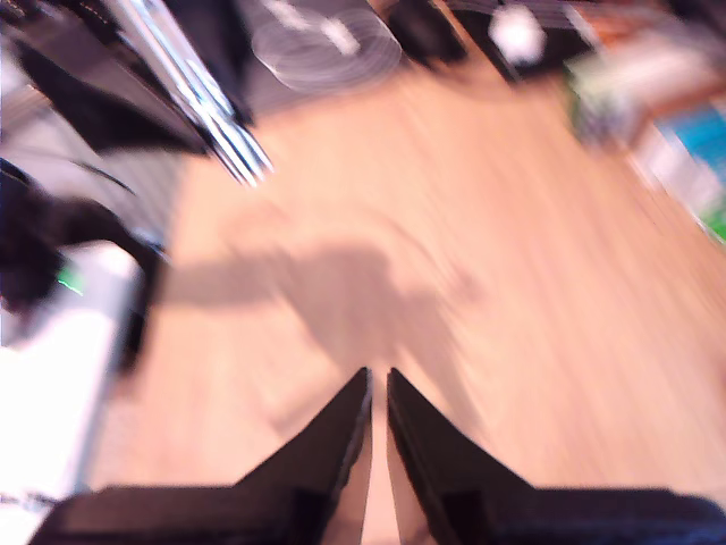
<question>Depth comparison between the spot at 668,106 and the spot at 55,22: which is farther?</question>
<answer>spot at 668,106</answer>
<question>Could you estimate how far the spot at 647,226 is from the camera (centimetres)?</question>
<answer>45.0</answer>
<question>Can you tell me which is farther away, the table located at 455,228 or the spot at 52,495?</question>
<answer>table located at 455,228</answer>
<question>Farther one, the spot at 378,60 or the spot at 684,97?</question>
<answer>spot at 378,60</answer>
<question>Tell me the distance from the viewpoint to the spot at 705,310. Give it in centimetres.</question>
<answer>39.5</answer>
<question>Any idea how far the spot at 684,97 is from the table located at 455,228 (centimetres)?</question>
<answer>23.5</answer>
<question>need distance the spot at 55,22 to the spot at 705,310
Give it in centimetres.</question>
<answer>44.3</answer>
